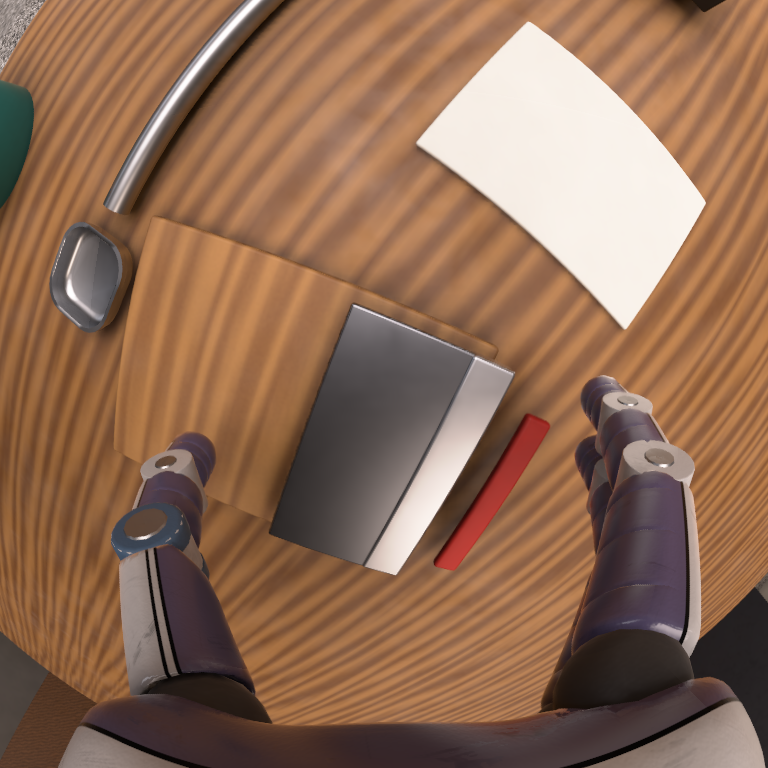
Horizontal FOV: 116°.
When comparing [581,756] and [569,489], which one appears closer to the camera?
[581,756]

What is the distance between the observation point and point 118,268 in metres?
0.16

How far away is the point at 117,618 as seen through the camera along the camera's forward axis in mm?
264

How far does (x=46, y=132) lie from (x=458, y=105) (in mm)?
244

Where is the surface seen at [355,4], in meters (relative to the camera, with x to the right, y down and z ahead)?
(-0.014, -0.186, 0.118)

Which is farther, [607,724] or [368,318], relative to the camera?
[368,318]

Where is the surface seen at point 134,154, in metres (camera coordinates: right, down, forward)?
(-0.116, -0.107, 0.126)

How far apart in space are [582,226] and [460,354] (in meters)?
0.09

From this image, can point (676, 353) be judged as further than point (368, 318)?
Yes

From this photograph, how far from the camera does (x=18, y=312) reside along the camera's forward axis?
0.17 m

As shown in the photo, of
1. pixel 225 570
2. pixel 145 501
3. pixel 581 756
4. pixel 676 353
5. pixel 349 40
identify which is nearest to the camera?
pixel 581 756

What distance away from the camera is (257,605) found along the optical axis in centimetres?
23.9

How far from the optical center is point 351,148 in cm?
14.6

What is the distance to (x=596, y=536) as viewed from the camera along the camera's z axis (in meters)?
0.09

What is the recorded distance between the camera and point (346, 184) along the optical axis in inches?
5.95

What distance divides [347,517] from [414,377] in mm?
80

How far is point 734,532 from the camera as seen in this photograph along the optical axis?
0.756 feet

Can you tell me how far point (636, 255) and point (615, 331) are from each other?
42 millimetres

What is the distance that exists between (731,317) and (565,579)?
217 mm

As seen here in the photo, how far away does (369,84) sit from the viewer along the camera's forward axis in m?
0.14

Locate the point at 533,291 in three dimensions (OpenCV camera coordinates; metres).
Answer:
(0.071, -0.044, 0.166)

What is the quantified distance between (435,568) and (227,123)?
0.913 feet

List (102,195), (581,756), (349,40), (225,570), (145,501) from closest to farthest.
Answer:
(581,756) → (145,501) → (349,40) → (102,195) → (225,570)
